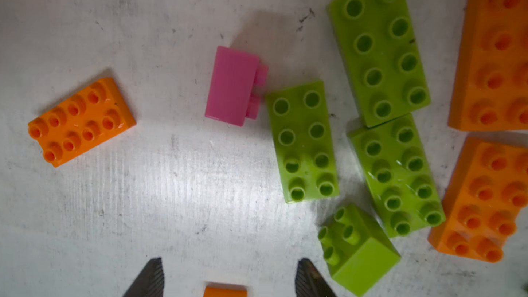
Q1. how far to the pink brick seen at <233, 85> from gripper tips in each direction
(A) right: 1 millimetre; up: 56 millimetres; forward: 52 millimetres (B) right: 1 millimetre; down: 56 millimetres; forward: 52 millimetres
A1. (A) right: 1 millimetre; up: 56 millimetres; forward: 52 millimetres

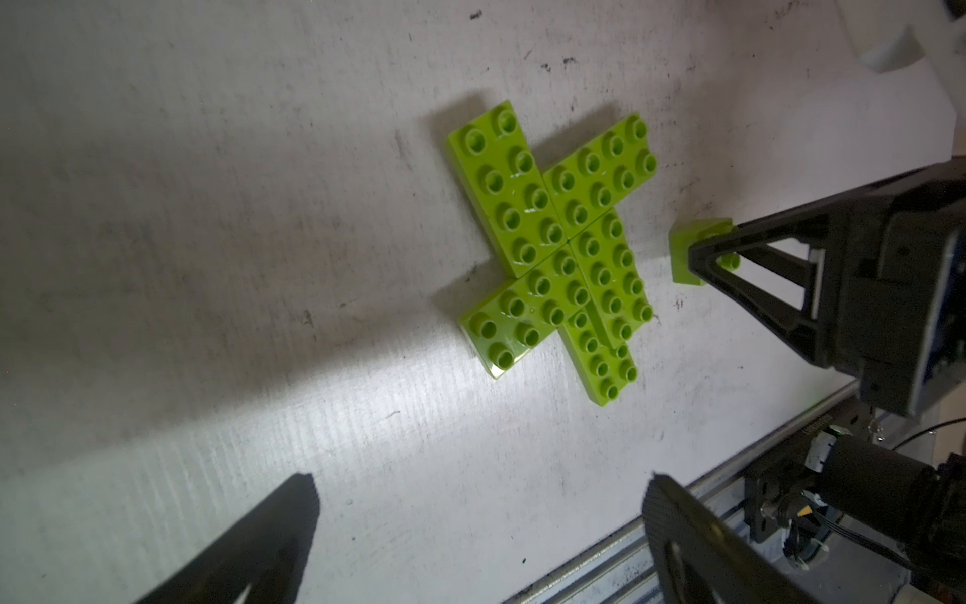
Q2. how far to the brick seen at <685, 251> from gripper tips in each direction
(A) right: 122 millimetres; down: 22 millimetres; forward: 130 millimetres (B) right: 122 millimetres; up: 22 millimetres; forward: 130 millimetres (C) left: 122 millimetres; down: 22 millimetres; forward: 130 millimetres (D) left: 122 millimetres; up: 22 millimetres; forward: 130 millimetres
A2. (B) right: 122 millimetres; up: 22 millimetres; forward: 130 millimetres

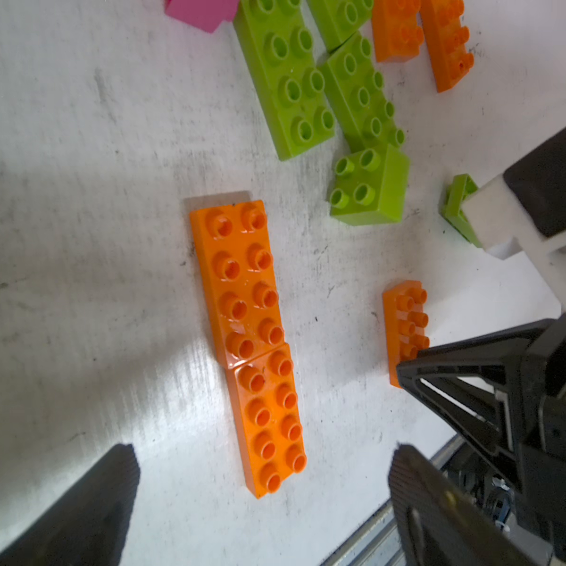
Q3. how far to the green bricks seen at <284, 78> from gripper tips in each direction
(A) right: 9 millimetres; up: 100 millimetres; forward: 94 millimetres (B) right: 9 millimetres; down: 100 millimetres; forward: 94 millimetres
A3. (A) right: 9 millimetres; up: 100 millimetres; forward: 94 millimetres

